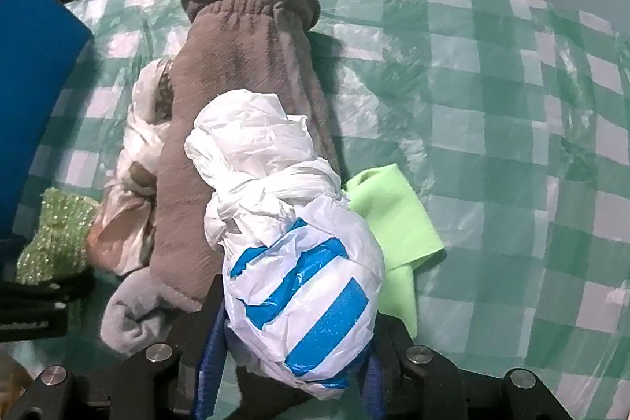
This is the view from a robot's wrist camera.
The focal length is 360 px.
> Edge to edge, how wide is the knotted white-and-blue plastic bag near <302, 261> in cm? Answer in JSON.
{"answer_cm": 4}
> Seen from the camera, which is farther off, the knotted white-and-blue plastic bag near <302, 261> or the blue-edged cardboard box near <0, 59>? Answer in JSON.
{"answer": "blue-edged cardboard box"}
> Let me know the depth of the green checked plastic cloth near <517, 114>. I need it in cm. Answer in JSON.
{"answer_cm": 19}
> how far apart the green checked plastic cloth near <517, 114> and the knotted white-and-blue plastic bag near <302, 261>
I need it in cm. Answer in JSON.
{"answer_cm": 19}
